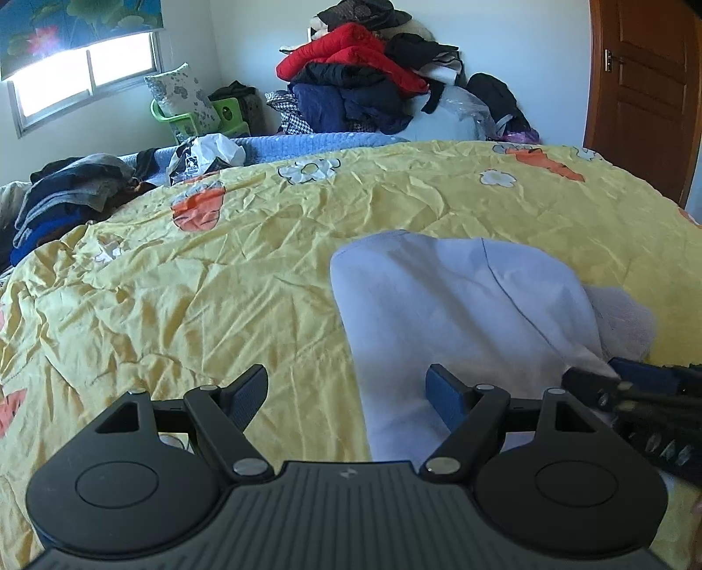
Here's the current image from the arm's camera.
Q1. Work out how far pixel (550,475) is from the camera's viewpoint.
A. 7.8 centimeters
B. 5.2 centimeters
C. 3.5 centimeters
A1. B

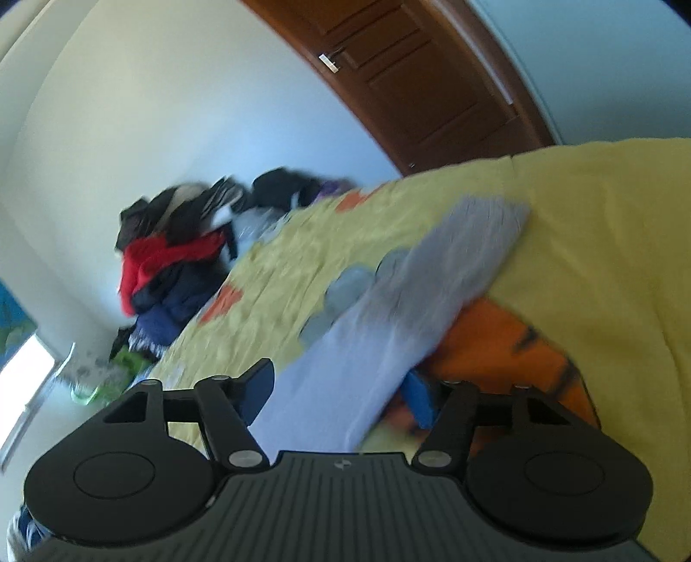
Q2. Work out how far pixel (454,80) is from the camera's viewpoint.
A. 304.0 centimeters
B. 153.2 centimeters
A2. B

